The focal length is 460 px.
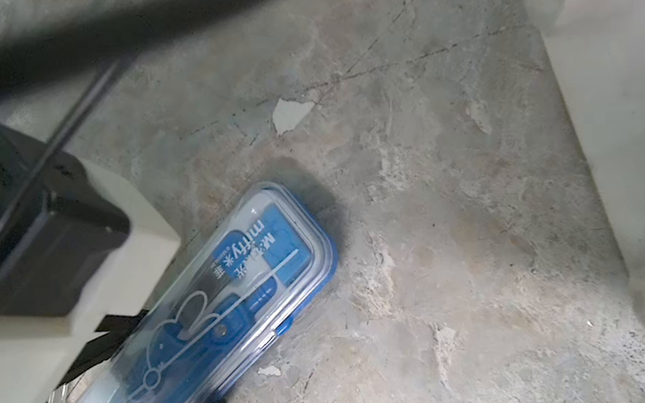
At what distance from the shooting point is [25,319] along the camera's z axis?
118 millimetres

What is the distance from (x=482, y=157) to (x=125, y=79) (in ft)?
0.605

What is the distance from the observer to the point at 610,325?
17.0cm

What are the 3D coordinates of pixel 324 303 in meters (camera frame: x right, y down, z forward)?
(0.001, 0.043, 0.204)

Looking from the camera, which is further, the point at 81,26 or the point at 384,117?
the point at 81,26

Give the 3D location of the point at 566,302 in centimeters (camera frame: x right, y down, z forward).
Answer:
(9.4, 3.7, 17.6)

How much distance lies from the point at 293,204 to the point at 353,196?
2.7cm

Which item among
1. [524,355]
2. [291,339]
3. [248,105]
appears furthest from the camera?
[248,105]

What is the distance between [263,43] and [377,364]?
0.148 m

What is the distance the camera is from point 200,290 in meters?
0.211

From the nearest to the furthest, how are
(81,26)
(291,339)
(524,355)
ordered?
(524,355), (291,339), (81,26)

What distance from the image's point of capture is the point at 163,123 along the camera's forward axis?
9.48 inches

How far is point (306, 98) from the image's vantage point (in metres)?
0.219

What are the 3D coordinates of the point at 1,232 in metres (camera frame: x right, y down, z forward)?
(-0.075, 0.007, 0.109)

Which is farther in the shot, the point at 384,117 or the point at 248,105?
the point at 248,105

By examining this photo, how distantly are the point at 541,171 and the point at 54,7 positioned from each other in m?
0.267

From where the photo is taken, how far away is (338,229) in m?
0.206

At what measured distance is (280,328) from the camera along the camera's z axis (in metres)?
0.200

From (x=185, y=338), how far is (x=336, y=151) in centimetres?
10.5

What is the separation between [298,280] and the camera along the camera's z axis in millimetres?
195

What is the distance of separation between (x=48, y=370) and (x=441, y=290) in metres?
0.141

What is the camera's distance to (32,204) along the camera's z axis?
0.108m

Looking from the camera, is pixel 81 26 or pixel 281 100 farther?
pixel 81 26
